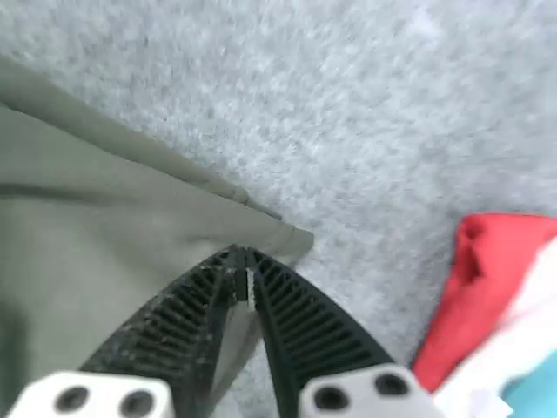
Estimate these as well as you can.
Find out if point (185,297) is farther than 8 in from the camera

No

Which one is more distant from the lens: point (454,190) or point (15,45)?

Point (454,190)

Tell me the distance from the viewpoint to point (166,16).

6.2 in

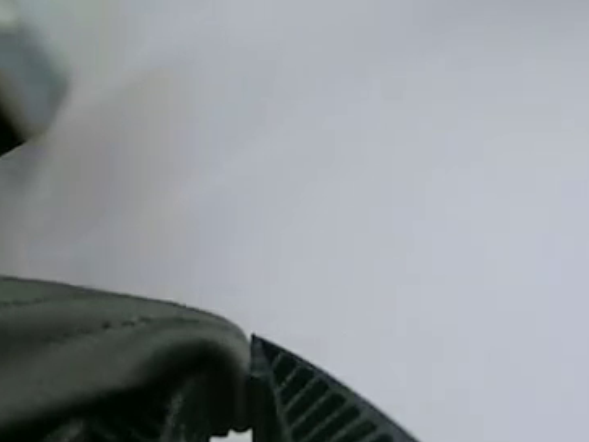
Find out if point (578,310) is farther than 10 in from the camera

Yes

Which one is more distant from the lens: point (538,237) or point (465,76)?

Point (465,76)

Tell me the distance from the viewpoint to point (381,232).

24.3 in

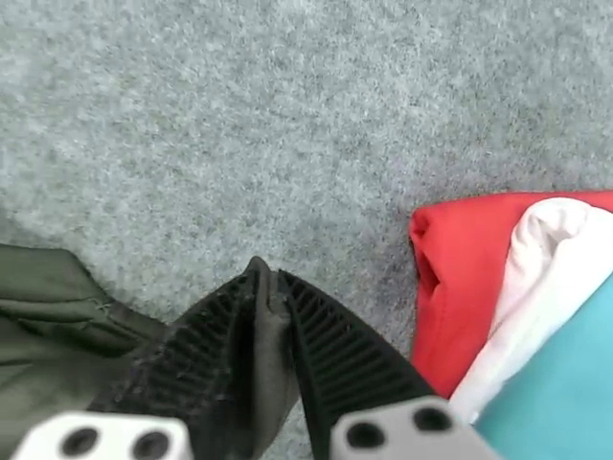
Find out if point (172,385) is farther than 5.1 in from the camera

No

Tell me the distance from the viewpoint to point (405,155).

6.7 in

